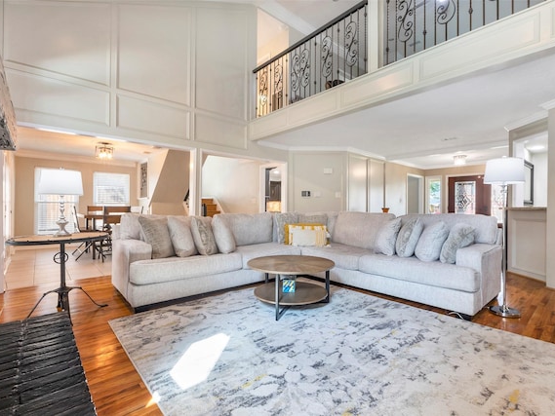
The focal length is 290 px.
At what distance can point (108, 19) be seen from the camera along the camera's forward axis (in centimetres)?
410

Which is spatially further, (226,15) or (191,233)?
(226,15)

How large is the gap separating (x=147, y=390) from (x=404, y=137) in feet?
18.1

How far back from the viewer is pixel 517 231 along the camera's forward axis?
4283 mm

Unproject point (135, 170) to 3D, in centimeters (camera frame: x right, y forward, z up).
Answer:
(-428, 880, 112)

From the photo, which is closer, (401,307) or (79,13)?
(401,307)

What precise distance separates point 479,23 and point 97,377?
8.30 m

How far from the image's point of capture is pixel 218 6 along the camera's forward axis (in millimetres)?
5257

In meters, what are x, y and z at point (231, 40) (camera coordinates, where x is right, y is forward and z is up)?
(-0.86, 5.46, 3.17)

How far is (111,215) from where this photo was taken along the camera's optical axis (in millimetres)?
5864

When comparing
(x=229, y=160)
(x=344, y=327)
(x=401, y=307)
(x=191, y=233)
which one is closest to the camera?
(x=344, y=327)

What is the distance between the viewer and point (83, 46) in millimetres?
3918

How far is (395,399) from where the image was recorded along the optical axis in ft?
4.73

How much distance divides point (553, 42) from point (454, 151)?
13.6ft

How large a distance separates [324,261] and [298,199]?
12.1 feet

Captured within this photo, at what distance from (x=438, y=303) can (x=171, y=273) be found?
2536mm

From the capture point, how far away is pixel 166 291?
9.18 feet

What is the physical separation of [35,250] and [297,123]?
6.37m

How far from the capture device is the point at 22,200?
23.6 ft

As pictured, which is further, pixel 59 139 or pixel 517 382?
pixel 59 139

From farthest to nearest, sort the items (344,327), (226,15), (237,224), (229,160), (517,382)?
(229,160) > (226,15) > (237,224) > (344,327) > (517,382)

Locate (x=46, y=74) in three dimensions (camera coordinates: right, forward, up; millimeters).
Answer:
(-2873, 3660, 1664)

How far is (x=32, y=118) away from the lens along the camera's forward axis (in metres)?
3.55
